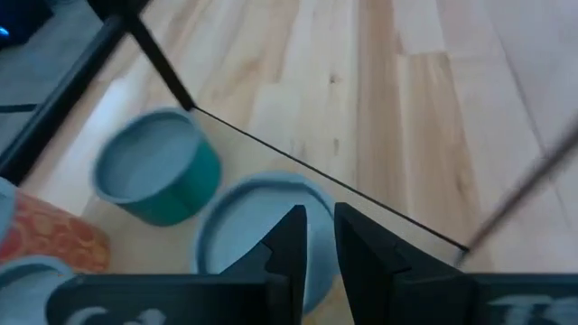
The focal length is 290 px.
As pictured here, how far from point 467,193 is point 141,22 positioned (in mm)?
229

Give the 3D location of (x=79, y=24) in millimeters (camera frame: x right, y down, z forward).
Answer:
(-1784, -1178, 2423)

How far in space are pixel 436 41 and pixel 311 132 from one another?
0.152 m

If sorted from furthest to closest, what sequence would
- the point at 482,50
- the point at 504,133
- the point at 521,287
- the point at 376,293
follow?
1. the point at 482,50
2. the point at 504,133
3. the point at 376,293
4. the point at 521,287

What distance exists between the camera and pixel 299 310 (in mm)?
76

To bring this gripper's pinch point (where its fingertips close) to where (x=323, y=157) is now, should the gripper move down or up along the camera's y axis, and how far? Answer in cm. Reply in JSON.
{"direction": "up", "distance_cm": 2.5}

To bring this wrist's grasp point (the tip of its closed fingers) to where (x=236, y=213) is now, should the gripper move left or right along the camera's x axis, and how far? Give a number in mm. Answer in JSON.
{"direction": "left", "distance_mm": 38}

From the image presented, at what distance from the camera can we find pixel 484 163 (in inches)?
7.86

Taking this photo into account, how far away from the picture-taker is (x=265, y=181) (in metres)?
0.141

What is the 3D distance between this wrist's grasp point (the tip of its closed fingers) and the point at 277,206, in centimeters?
3.5

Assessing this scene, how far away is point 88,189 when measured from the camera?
0.866 feet

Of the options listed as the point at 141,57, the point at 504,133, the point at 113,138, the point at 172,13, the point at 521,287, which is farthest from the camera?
the point at 172,13

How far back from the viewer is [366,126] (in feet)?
0.778

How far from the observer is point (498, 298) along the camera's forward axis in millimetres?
36

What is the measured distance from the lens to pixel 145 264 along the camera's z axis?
163 mm

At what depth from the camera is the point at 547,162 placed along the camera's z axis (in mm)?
192

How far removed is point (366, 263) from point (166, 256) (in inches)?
5.11

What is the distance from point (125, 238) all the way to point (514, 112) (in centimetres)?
28.2

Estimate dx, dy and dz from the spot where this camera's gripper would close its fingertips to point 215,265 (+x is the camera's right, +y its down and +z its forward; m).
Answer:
(-0.046, 0.028, 0.028)

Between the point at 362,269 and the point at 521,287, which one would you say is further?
the point at 362,269

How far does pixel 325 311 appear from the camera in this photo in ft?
0.480

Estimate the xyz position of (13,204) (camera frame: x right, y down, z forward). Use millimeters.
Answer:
(-122, 17, 127)

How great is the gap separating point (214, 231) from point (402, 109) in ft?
0.585

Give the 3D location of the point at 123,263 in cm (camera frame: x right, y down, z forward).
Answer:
(-9.6, 5.6, 16.6)

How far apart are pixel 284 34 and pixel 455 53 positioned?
0.177 m

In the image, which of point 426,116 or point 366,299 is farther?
point 426,116

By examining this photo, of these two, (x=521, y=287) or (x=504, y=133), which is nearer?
(x=521, y=287)
